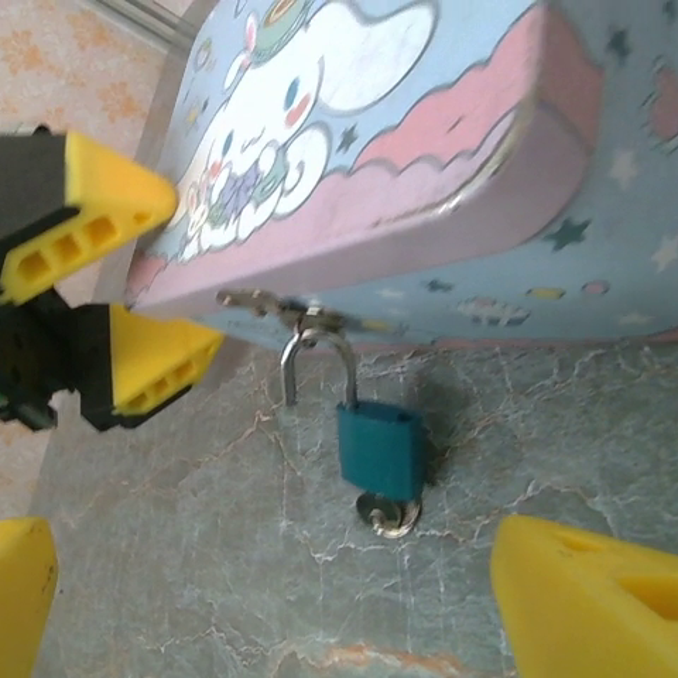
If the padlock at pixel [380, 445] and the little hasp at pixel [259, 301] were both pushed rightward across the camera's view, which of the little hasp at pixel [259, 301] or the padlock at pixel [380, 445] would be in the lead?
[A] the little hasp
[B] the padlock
B
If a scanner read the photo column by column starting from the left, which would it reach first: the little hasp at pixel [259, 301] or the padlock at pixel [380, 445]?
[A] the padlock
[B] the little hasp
B
